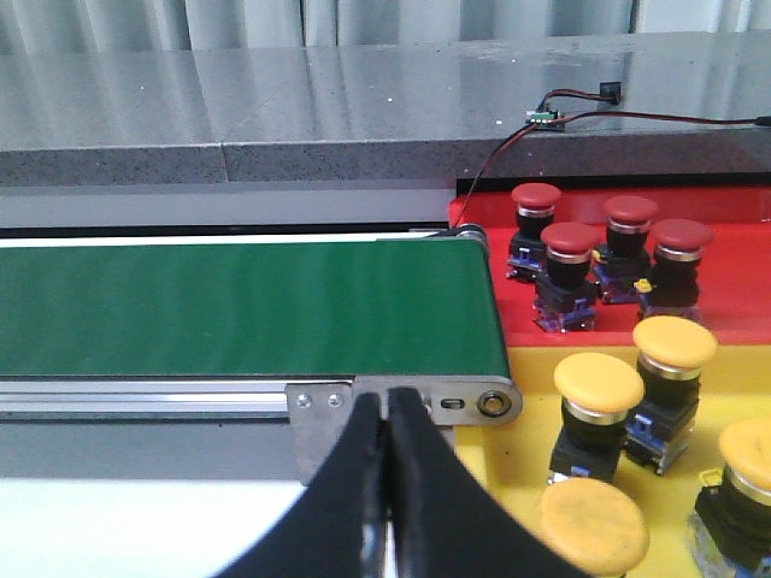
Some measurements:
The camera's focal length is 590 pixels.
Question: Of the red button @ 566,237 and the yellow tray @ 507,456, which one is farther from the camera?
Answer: the red button

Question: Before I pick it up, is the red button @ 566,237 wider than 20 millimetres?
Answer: yes

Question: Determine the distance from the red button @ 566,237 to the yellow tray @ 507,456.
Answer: 149 millimetres

